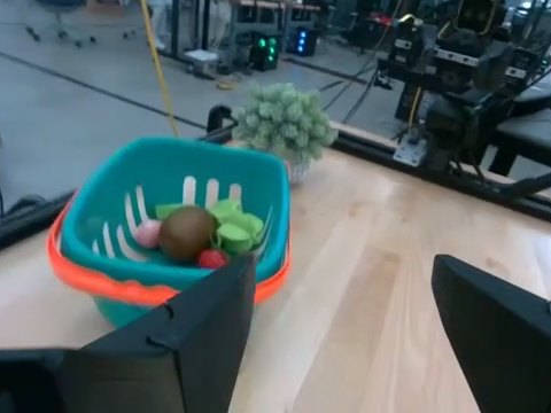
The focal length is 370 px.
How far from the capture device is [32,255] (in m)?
0.37

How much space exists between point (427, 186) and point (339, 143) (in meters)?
0.19

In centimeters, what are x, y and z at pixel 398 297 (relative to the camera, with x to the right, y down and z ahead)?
(13.5, 10.0, 39.3)

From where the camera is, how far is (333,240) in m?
0.47

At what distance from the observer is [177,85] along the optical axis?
356.8cm

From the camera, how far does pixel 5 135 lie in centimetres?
226.6

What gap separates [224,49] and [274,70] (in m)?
0.61

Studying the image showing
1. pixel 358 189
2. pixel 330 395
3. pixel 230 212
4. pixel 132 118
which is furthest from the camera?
pixel 132 118

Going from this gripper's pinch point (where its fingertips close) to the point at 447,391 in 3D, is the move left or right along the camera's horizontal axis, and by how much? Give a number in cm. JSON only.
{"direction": "right", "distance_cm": 12.3}

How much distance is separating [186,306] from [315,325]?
290mm

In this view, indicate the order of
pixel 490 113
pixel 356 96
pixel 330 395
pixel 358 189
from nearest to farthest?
pixel 330 395 → pixel 358 189 → pixel 490 113 → pixel 356 96

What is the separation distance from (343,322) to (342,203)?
9.34 inches

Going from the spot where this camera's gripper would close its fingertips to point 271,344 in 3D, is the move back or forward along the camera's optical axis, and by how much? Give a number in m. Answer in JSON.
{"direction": "forward", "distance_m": 0.211}

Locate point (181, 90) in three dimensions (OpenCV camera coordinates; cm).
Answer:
(-83.9, -105.9, 348.6)

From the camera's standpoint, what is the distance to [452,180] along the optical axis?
669mm

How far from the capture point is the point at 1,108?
2.58 meters

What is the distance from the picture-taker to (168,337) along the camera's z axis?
2.47 inches

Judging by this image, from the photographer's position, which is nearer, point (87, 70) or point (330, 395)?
point (330, 395)

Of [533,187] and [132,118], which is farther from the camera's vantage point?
[132,118]

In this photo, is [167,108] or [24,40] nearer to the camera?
[167,108]

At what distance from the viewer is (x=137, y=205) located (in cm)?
40.8

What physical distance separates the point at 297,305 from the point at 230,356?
0.29 m

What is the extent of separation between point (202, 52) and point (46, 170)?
2538 mm

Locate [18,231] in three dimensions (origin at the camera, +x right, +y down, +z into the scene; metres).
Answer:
(-0.243, 0.024, 0.379)

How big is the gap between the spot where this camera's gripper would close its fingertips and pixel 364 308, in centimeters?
28.6

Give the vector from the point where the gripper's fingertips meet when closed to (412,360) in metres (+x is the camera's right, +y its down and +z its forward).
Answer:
(0.102, 0.119, 0.214)

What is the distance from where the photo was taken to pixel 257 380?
0.947 feet
